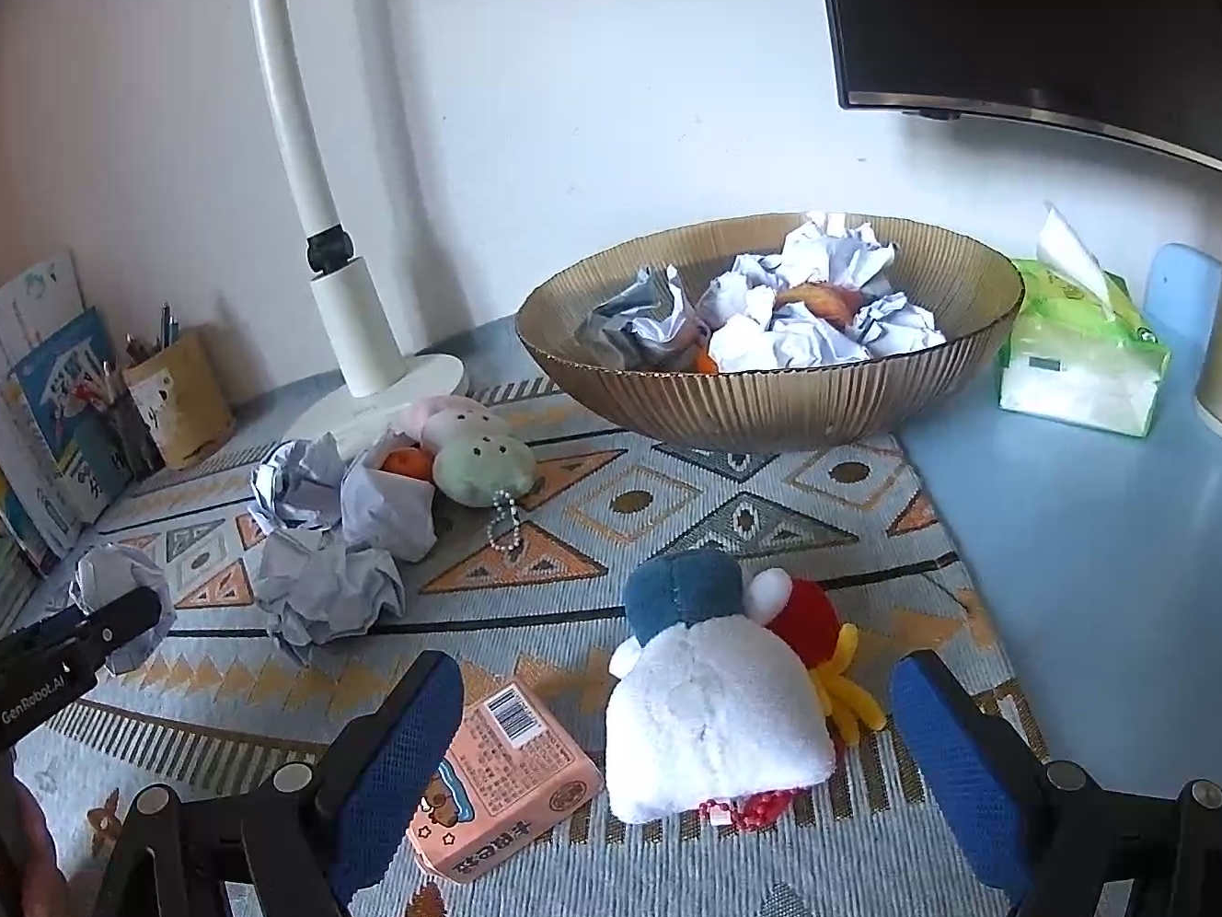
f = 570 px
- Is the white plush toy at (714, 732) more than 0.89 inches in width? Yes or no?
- yes
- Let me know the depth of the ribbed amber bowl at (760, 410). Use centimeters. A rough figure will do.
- 21 centimeters
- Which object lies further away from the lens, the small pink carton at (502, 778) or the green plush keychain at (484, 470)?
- the green plush keychain
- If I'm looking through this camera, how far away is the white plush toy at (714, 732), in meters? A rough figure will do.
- 0.13 meters
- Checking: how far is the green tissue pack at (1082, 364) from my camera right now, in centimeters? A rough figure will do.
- 24 centimeters
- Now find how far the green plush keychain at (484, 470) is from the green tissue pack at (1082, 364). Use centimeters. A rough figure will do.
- 31 centimeters
